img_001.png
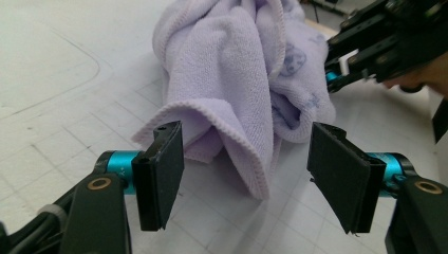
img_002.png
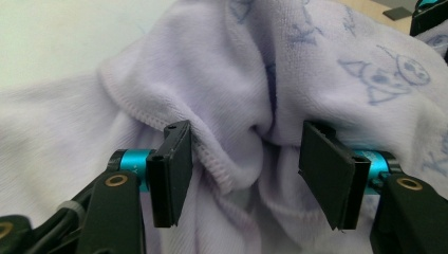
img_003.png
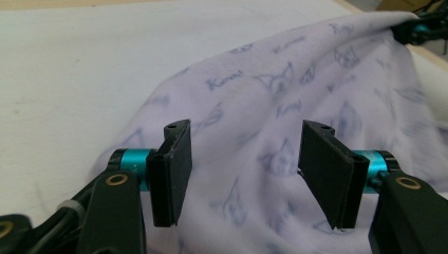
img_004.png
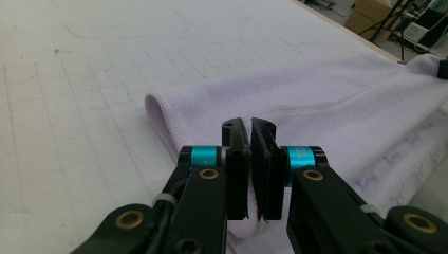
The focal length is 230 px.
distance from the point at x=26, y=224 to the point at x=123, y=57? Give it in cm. 16.8
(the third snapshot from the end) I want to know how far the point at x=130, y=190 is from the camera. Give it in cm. 6.6
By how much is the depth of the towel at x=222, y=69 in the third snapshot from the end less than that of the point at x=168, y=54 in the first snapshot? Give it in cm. 2.9
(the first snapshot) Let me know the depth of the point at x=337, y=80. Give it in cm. 21.2
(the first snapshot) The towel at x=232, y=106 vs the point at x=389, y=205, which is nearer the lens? towel at x=232, y=106
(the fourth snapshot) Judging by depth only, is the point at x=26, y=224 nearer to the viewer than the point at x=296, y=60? Yes.
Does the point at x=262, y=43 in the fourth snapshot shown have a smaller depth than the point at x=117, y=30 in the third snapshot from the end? No.
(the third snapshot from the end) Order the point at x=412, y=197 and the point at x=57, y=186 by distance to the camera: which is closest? point at x=412, y=197
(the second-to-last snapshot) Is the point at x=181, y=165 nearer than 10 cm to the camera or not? Yes.
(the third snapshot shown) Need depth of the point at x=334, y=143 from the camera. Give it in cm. 7.7
